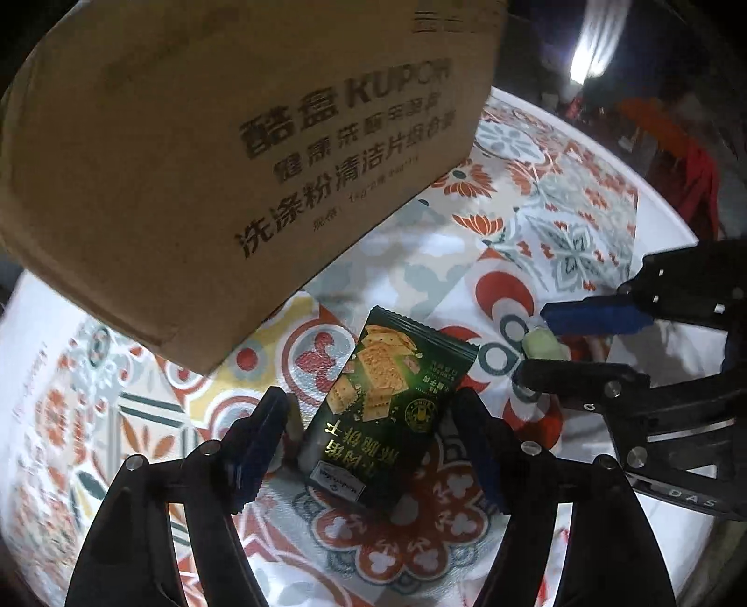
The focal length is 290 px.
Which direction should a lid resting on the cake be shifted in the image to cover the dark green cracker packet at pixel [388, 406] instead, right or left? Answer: left
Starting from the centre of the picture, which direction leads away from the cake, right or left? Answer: left
